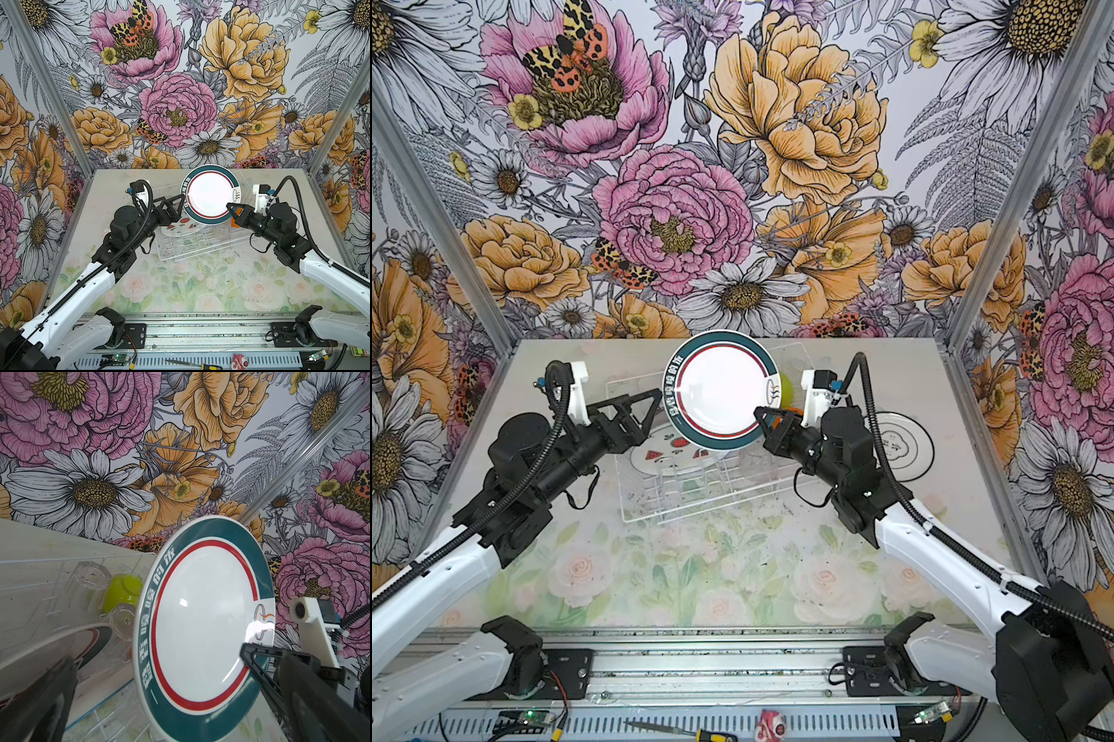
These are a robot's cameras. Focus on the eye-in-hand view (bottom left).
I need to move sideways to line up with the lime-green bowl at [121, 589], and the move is 11.9 centimeters left.
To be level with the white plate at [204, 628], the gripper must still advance 9.8 centimeters.
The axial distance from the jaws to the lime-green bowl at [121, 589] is 30.2 centimeters.
